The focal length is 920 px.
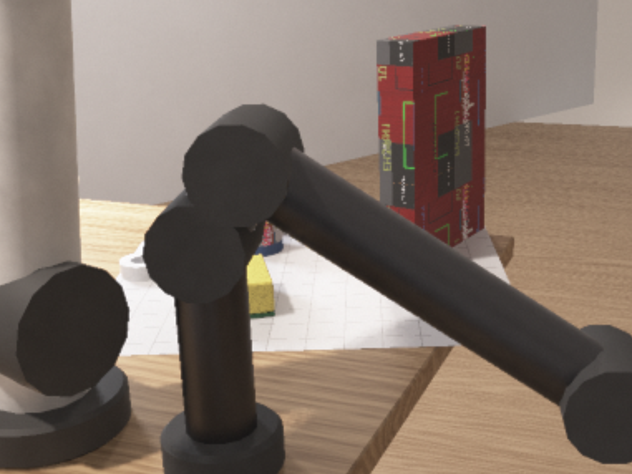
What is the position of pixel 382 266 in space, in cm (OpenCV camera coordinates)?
(4.5, 2.0, 62.7)

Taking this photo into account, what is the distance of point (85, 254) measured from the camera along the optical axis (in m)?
1.242

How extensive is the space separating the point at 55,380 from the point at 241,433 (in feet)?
0.505

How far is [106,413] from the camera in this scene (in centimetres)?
76.4

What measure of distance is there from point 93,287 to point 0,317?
0.072 m

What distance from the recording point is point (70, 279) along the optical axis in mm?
727

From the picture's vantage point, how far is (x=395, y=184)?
1106 millimetres

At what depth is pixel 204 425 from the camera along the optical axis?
69.1cm

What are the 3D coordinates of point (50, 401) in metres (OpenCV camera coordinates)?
(-0.212, 0.132, 0.759)

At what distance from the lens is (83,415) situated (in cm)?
75.0

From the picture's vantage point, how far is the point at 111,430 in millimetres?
772

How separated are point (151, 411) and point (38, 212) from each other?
21.1 cm

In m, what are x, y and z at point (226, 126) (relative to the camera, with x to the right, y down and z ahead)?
(-0.058, -0.072, 0.606)

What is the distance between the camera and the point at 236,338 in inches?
26.63

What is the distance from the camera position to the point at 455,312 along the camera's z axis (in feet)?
2.060
